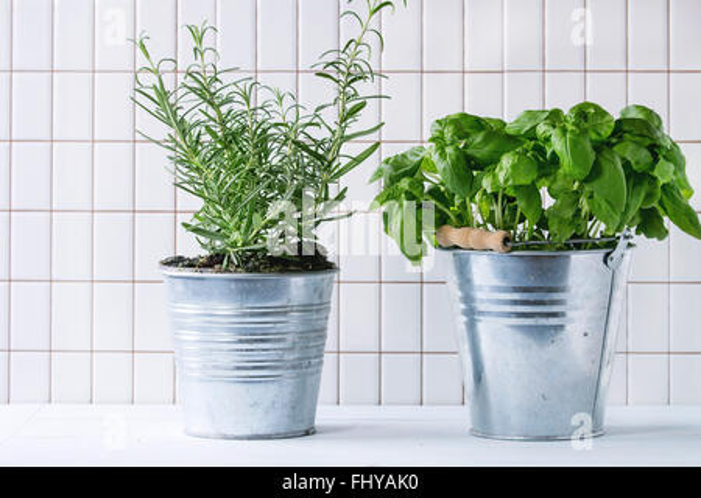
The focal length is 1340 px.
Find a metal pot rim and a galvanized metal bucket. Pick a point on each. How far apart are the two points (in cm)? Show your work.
Metal pot rim: at (240, 274), depth ≈ 104.9 cm
Galvanized metal bucket: at (538, 338), depth ≈ 104.5 cm
Gap across the image ≈ 23.8 cm
Depth gap = 104.9 − 104.5 = 0.4 cm
Straight-line distance = √(gap across the image² + depth gap²) = √(23.8² + 0.4²) = 23.8 cm
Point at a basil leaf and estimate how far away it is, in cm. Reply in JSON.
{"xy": [608, 189], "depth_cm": 100.3}
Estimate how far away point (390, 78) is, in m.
1.263
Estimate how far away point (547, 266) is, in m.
1.038
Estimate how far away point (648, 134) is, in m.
1.029
